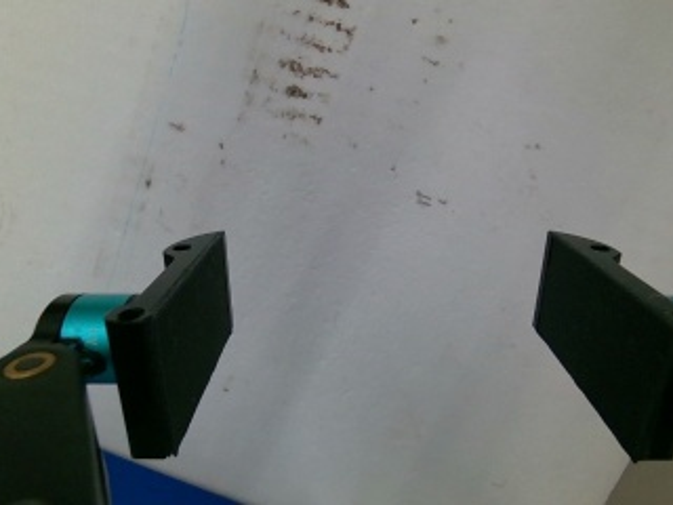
Quick one: depth of the surface at (196, 365)?
A: 8.7 centimeters B: 2.6 centimeters C: 4.8 centimeters D: 1.5 centimeters
A
How far away from the viewer does the surface at (217, 379) sit?
A: 108.6 centimeters B: 51.3 centimeters C: 11.4 centimeters D: 24.2 centimeters
D
Does the surface at (70, 200) sit beyond the 10 centimeters mark from the camera?
A: Yes B: No
A
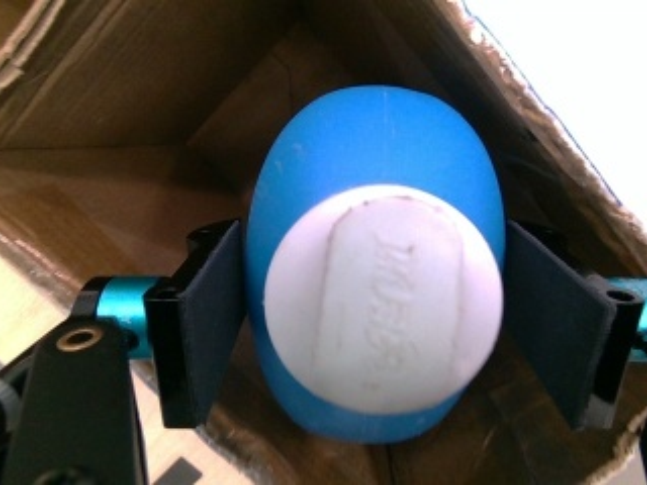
Quick one: depth of the surface at (603, 118)?
A: 22.6 centimeters B: 6.9 centimeters C: 12.5 centimeters
A
How far away from the viewer does the surface at (273, 85) sit?
A: 16.1 centimeters B: 23.7 centimeters C: 11.0 centimeters
B
Does the surface at (144, 69) sit beyond the 24 centimeters mark from the camera?
A: No B: Yes
A
